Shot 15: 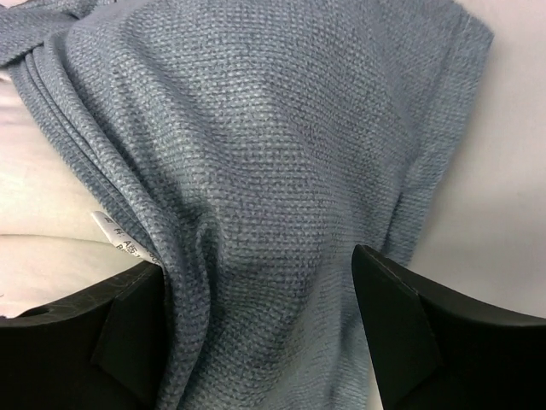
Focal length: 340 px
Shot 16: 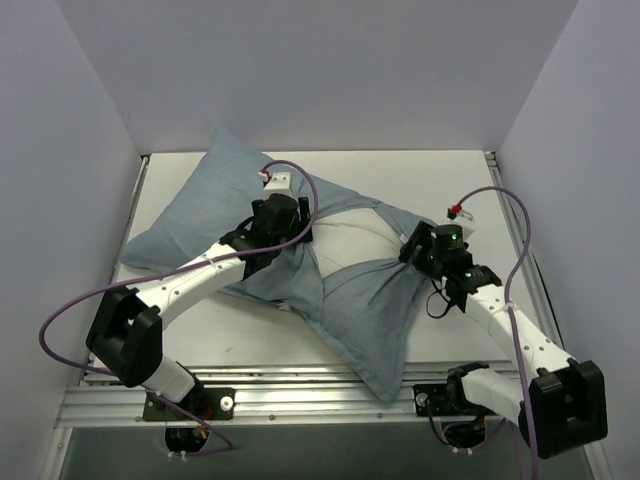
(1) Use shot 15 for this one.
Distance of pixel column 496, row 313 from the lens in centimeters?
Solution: 7
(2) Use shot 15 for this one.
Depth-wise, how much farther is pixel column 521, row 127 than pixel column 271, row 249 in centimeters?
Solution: 9
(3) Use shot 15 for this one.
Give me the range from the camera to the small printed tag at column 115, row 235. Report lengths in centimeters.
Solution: 12
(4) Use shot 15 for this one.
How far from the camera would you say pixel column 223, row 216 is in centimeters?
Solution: 11
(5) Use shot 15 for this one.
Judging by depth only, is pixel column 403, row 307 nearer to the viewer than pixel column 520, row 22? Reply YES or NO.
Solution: YES
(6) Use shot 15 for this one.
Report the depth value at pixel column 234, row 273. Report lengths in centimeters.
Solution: 11
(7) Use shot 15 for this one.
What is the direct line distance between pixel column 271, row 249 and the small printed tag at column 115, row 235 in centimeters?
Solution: 6
